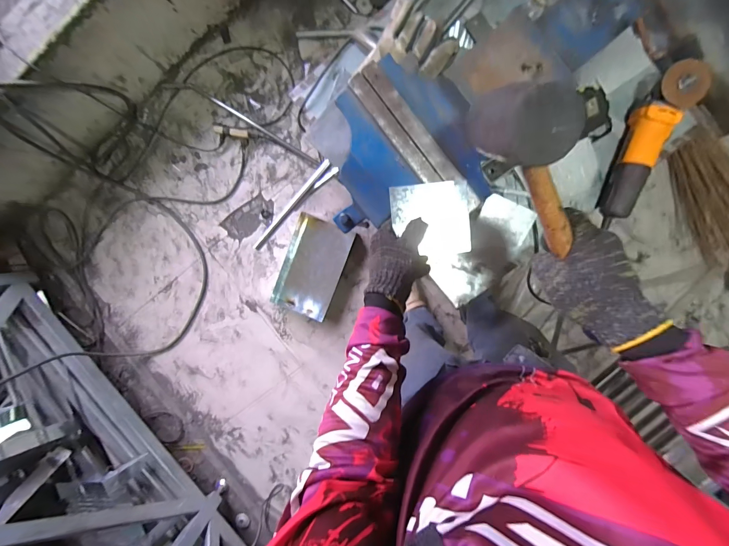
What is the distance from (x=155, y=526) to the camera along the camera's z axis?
1192 millimetres

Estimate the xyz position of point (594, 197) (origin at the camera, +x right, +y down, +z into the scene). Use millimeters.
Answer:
(482, -159, 702)

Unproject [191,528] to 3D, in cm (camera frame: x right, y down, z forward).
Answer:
(-60.8, 89.7, 117.8)

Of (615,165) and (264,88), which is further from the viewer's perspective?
(264,88)

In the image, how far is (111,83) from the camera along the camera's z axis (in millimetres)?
1118

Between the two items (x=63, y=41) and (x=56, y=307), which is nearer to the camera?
(x=63, y=41)

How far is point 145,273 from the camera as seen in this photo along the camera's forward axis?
138.1cm

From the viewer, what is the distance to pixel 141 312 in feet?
4.566

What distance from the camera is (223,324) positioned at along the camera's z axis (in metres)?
1.372

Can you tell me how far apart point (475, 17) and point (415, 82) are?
1.156 ft

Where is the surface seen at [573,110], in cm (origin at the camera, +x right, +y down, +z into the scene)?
(15.4, -12.0, 24.7)

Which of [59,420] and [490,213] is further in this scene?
[59,420]

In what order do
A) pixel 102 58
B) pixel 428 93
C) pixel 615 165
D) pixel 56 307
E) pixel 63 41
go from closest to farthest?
pixel 428 93
pixel 615 165
pixel 63 41
pixel 102 58
pixel 56 307

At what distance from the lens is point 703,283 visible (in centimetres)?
118.2

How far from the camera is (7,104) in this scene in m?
0.964

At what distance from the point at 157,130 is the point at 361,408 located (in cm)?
137.6

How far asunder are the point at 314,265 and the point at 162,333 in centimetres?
71.9

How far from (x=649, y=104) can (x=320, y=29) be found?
1052 mm

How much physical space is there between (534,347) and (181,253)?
4.237ft

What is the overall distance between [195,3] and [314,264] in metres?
0.946

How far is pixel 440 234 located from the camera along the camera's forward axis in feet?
2.398

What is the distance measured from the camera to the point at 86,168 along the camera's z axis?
126.4 cm

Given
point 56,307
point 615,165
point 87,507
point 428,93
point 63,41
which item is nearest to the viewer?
point 428,93
